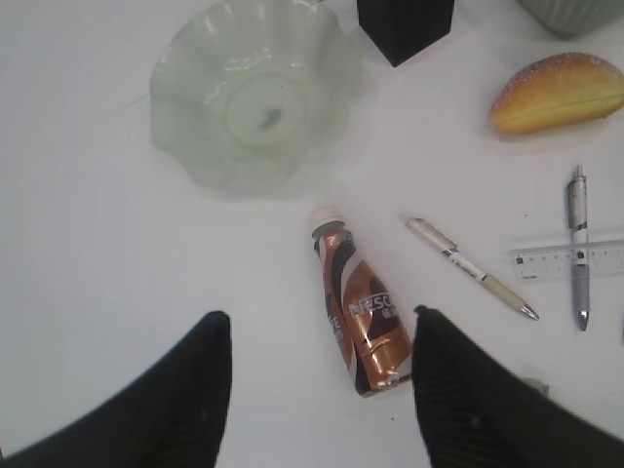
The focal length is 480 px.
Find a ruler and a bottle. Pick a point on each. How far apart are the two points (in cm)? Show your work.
Ruler: pixel (538, 263), depth ~ 42.9 cm
Bottle: pixel (373, 340), depth ~ 38.0 cm
Difference in the image plane ~ 16.2 cm
Depth difference = 42.9 - 38.0 = 4.9 cm
Distance = sqrt(difference in the image plane**2 + depth difference**2) = sqrt(16.2**2 + 4.9**2) = 16.9 cm
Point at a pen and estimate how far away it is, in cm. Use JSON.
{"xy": [436, 239], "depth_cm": 44.3}
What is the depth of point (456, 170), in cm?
46.9
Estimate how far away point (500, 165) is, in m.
0.463
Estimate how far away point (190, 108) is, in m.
0.513
